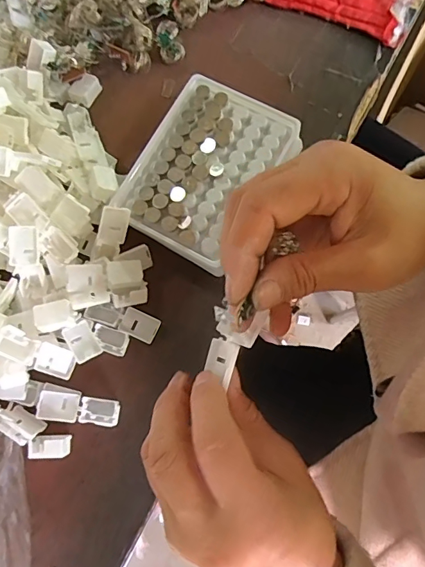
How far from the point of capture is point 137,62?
1.273 ft

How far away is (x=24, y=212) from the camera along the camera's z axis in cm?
31.3

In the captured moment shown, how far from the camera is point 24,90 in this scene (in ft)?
1.164

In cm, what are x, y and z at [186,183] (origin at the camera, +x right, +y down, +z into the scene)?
(-1.9, -7.3, 32.8)

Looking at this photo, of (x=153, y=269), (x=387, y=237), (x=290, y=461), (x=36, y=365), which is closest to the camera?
(x=387, y=237)

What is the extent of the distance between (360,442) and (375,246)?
281 mm

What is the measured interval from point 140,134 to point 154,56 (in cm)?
7.4

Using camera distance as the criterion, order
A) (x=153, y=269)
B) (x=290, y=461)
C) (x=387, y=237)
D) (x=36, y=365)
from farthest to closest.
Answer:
(x=153, y=269), (x=36, y=365), (x=290, y=461), (x=387, y=237)

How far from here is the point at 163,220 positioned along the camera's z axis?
321 mm

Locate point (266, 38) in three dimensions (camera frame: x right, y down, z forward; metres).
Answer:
(0.048, -0.214, 0.393)

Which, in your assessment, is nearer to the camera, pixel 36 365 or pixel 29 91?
pixel 36 365

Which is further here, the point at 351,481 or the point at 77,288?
the point at 351,481

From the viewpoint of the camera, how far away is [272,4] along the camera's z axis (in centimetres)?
39.9

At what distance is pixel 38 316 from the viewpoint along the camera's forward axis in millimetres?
309

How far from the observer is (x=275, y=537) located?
0.188 m

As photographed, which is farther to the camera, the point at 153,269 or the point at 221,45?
the point at 221,45

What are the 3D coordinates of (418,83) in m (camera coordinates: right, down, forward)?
(0.468, -0.456, 1.019)

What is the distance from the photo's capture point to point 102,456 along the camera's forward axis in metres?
0.317

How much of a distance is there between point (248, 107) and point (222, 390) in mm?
230

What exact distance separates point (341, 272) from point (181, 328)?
16.5 cm

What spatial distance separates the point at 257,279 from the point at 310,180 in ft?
0.159

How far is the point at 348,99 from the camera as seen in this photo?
1.229 ft

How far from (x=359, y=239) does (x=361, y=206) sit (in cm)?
1.5
